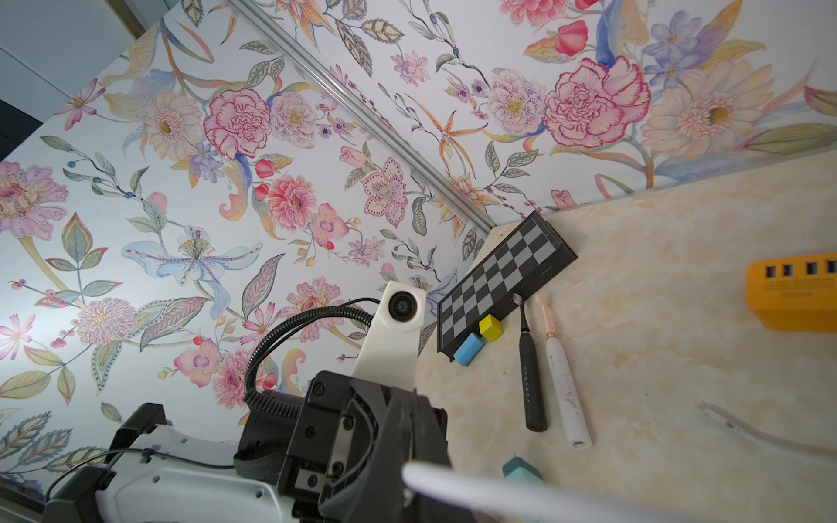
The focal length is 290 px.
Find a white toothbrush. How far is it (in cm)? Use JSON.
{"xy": [576, 433], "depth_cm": 31.8}
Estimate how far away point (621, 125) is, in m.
0.424
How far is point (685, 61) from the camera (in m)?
0.330
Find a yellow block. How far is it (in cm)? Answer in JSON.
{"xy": [489, 324], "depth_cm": 53.2}
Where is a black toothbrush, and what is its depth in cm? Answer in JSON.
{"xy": [533, 393], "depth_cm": 39.0}
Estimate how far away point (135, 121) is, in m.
0.647
